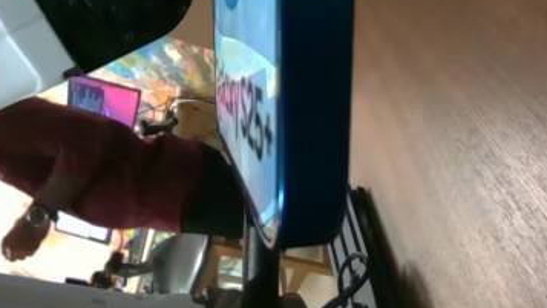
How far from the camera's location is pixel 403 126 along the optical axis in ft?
1.53

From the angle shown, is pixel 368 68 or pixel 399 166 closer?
pixel 399 166

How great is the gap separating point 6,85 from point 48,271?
3394mm

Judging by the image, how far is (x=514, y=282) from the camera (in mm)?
308

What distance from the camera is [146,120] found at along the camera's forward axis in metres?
2.50

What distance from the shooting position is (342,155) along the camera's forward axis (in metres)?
0.05

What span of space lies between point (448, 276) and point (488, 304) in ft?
0.15

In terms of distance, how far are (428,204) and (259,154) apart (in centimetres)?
36.9

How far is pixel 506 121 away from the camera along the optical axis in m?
0.34

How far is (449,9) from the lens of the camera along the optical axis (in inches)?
17.05

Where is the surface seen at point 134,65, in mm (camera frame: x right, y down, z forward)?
(-742, -474, 2628)

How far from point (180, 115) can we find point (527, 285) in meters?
2.24

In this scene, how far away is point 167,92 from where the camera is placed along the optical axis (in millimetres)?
2734

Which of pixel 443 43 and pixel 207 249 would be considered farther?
pixel 207 249

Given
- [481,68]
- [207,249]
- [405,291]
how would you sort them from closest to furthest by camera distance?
[481,68], [405,291], [207,249]

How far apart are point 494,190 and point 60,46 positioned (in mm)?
283

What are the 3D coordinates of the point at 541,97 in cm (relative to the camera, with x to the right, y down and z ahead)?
(17.1, -3.6, 31.6)

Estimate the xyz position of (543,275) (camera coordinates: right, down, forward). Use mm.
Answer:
(156, 70, 289)

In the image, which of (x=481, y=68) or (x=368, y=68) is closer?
(x=481, y=68)

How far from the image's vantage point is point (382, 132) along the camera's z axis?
0.50 meters

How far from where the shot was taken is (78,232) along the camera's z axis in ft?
10.19

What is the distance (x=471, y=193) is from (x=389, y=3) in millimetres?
271

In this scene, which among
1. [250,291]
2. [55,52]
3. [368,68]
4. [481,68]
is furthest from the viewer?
[368,68]
